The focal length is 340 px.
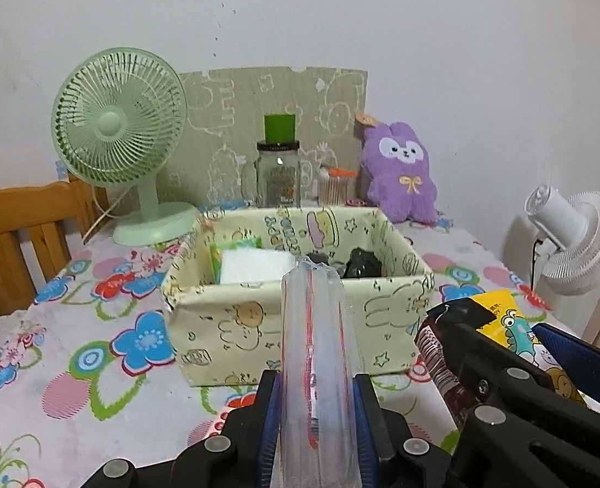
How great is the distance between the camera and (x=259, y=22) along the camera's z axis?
0.552m

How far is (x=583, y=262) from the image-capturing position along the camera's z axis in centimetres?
55.7

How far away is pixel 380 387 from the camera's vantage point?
0.824 feet

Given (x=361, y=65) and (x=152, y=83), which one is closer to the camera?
(x=152, y=83)

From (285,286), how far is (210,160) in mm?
578

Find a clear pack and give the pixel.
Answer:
(318, 377)

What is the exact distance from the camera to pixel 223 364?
0.237 metres

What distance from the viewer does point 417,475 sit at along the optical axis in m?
0.058

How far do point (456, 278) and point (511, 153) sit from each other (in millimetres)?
522

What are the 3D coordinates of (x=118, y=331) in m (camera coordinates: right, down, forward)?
(-0.196, 0.087, 0.315)

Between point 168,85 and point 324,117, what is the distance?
0.336 meters

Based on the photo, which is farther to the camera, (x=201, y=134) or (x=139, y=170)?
(x=201, y=134)

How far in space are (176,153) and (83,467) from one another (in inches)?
23.37

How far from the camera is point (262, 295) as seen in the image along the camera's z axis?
0.212 metres

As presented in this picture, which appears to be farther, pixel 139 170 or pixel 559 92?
pixel 559 92

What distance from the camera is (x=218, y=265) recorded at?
1.040 ft

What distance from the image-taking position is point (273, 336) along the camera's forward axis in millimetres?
229

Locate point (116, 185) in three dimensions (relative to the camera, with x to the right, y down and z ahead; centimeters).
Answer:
(-28.0, -9.9, 45.9)
